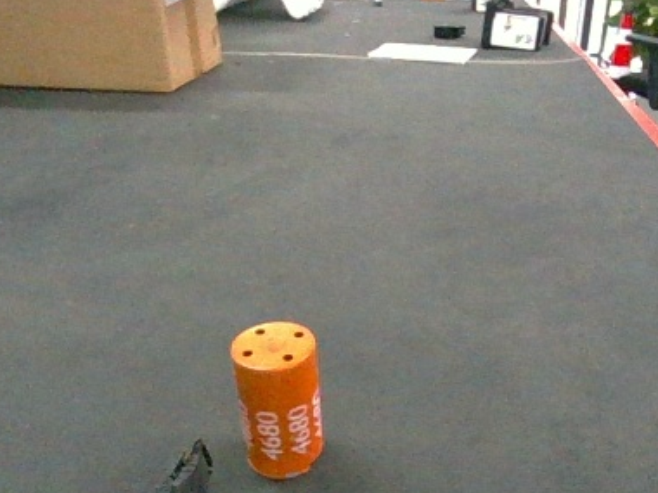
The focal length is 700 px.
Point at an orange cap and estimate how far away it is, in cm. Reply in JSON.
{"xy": [276, 367], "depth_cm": 36.0}
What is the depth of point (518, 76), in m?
1.315
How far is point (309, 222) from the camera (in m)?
0.722
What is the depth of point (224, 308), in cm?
56.2
